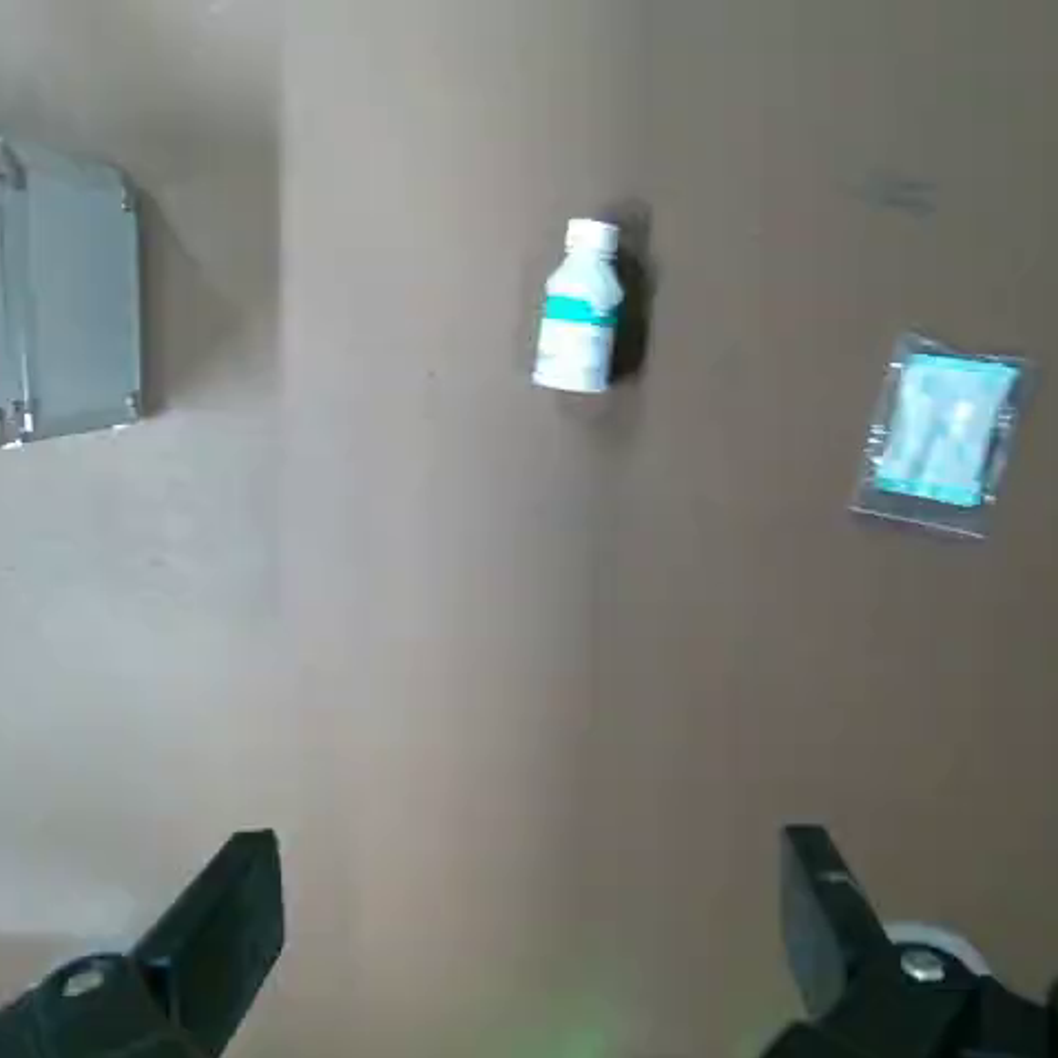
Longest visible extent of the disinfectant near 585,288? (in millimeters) 99mm.
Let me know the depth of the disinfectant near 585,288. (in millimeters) 500mm.
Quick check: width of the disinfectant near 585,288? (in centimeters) 4cm.
